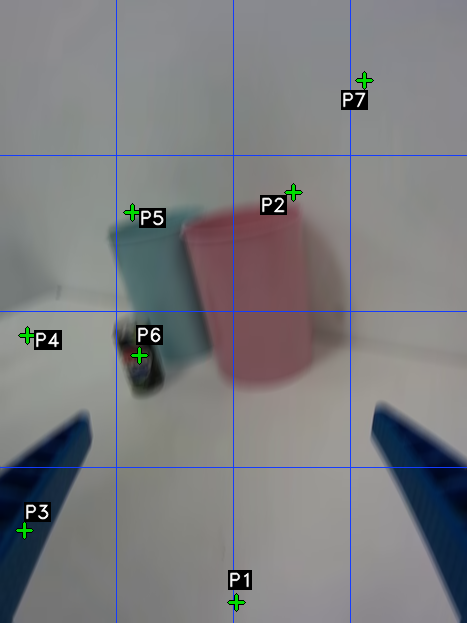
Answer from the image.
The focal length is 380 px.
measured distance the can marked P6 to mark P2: 32 cm
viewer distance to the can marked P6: 55 cm
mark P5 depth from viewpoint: 78 cm
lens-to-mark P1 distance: 29 cm
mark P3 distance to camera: 9 cm
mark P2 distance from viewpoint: 55 cm
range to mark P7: 44 cm
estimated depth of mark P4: 88 cm
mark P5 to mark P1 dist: 68 cm
